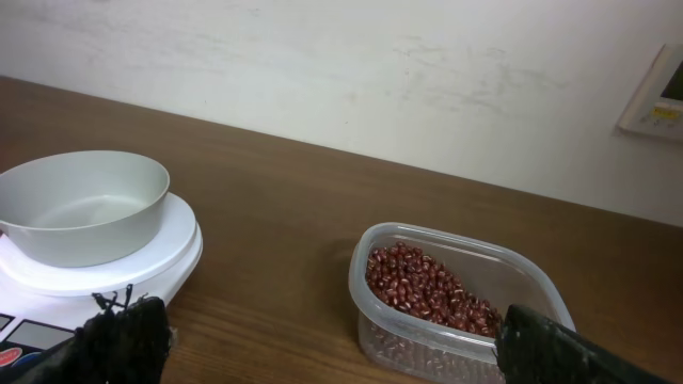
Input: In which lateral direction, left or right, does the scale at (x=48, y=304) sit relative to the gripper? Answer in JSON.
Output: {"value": "left"}
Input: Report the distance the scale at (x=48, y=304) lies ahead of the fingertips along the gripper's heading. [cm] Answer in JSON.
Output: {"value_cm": 11.6}
